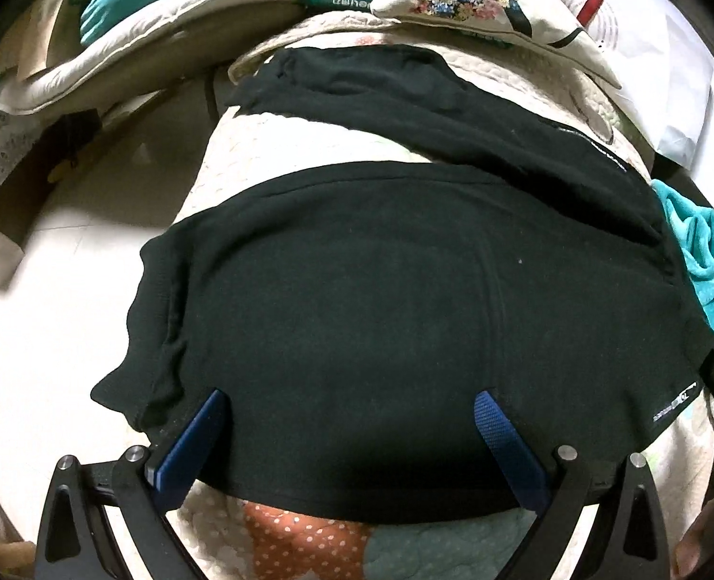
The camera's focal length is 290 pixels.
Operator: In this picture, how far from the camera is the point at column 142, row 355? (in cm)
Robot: 11.1 centimetres.
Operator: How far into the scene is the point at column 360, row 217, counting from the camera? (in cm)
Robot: 13.4 centimetres.
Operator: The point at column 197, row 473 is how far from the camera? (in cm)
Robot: 7.3 centimetres.
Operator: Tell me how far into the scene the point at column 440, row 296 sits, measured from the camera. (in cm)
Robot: 12.2 centimetres.
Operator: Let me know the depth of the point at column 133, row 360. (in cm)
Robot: 10.9 centimetres.
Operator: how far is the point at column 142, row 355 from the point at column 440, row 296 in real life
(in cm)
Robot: 14.2 centimetres.
